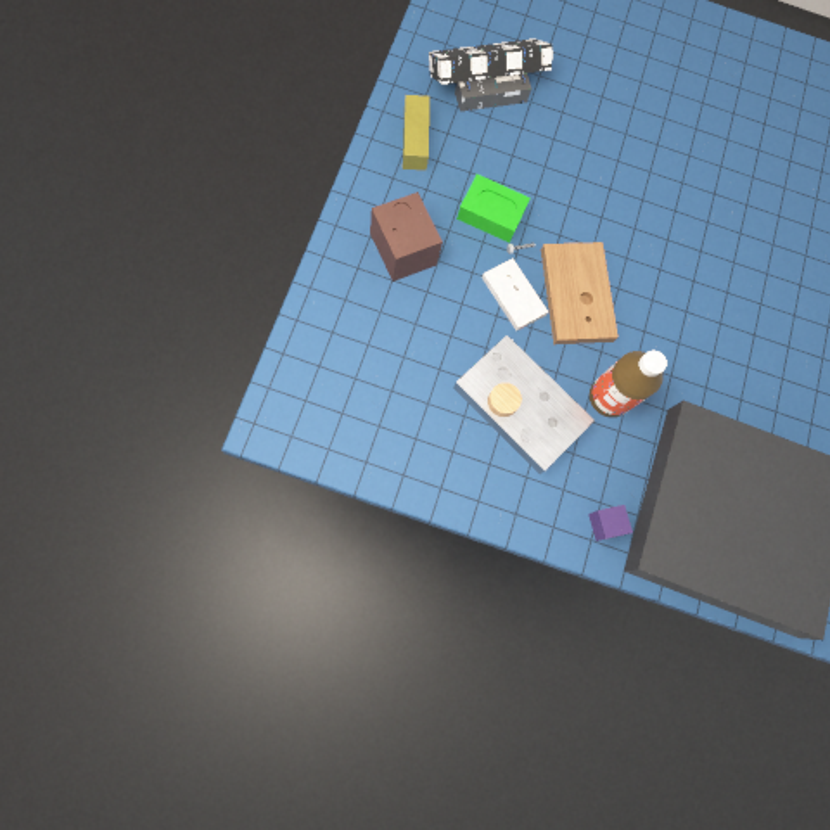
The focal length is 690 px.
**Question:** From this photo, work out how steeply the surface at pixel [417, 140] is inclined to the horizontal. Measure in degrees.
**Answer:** 0°.

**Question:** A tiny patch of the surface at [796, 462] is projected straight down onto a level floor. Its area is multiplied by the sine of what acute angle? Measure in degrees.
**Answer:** 90°.

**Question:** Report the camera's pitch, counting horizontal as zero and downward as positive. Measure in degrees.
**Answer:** 74°.

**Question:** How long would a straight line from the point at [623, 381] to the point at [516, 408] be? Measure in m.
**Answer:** 0.144 meters.

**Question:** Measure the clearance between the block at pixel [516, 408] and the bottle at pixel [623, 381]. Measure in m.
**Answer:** 0.024 meters.

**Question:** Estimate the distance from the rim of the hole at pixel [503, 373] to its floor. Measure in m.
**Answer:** 0.007 meters.

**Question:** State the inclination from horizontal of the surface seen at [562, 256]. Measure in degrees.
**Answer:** 0°.

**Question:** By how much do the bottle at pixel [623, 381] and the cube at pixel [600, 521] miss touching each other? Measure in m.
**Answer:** 0.131 meters.

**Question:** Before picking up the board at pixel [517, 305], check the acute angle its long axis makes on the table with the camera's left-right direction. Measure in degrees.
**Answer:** 59°.

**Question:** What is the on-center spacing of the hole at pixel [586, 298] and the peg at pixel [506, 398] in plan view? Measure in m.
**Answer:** 0.214 meters.

